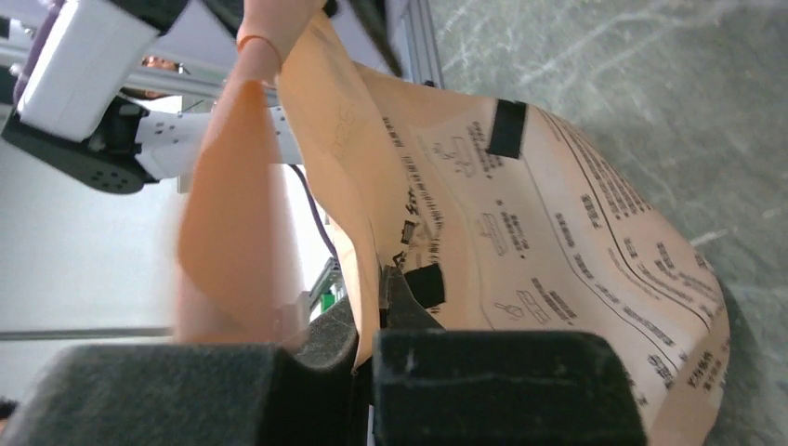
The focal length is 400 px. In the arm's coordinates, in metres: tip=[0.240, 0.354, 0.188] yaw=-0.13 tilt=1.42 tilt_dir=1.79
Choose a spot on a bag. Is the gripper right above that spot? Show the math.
Bag: pixel (471, 194)
Spot straight below the gripper: (462, 278)
Gap right in the image: about -0.009 m (measured parallel to the ground, though from here the point appears right of the landing spot)
Gap up in the image: about 0.041 m
Image right, in the arm's axes = (cos(yaw), sin(yaw)) = (cos(-0.13), sin(-0.13)) = (0.992, -0.130)
Image up, in the arm's axes = (-sin(yaw), cos(yaw)) = (0.130, 0.992)
Move = gap right * image right + gap up * image up = -0.009 * (0.992, -0.130) + 0.041 * (0.130, 0.992) = (-0.004, 0.042) m
New position = tip + move = (0.240, 0.354) + (-0.004, 0.042) = (0.236, 0.396) m
Distance to move = sqrt((-0.004)^2 + 0.042^2) = 0.042 m
Lined up (within 0.02 m)? 0.042 >= 0.02, so no
